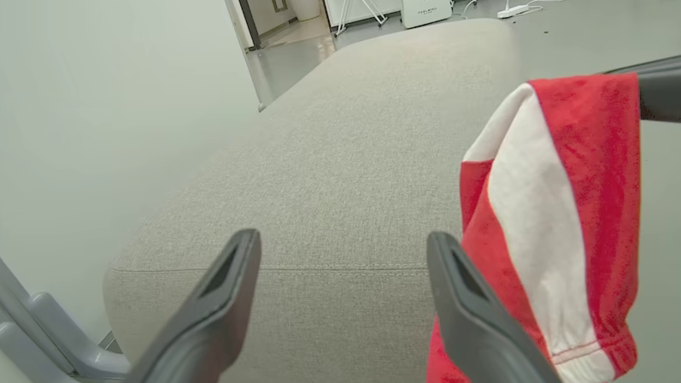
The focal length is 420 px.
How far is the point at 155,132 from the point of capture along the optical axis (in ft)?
3.13

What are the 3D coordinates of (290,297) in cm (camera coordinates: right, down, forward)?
(-4.8, 10.3, 39.9)

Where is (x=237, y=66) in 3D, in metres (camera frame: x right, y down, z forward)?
(-0.313, -0.382, 1.303)

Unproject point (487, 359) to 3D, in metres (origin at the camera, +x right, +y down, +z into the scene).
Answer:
(0.027, 0.030, 0.074)

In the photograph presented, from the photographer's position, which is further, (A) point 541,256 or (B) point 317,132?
(B) point 317,132

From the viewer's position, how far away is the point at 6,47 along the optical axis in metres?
0.66

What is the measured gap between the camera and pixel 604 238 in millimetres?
166

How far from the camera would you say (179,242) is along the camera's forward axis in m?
0.48

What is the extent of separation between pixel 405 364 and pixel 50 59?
783 mm

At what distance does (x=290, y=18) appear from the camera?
16.278 feet

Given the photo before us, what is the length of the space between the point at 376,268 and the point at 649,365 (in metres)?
0.46

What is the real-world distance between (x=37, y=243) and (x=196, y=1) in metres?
0.76

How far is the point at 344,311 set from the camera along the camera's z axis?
380 millimetres

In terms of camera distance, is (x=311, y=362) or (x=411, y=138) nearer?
(x=311, y=362)

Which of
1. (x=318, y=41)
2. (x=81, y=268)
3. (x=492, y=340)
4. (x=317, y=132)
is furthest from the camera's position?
(x=318, y=41)

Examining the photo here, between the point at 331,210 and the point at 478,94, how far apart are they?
314mm

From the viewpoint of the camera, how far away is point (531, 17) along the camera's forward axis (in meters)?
2.61

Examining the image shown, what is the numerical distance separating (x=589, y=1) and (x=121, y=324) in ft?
10.20

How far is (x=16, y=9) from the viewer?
2.252 feet

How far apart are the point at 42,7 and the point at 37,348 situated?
584mm

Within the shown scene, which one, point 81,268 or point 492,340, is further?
point 81,268

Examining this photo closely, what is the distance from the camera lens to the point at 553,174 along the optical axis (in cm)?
16.9

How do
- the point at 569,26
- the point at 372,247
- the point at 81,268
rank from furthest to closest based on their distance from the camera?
1. the point at 569,26
2. the point at 81,268
3. the point at 372,247
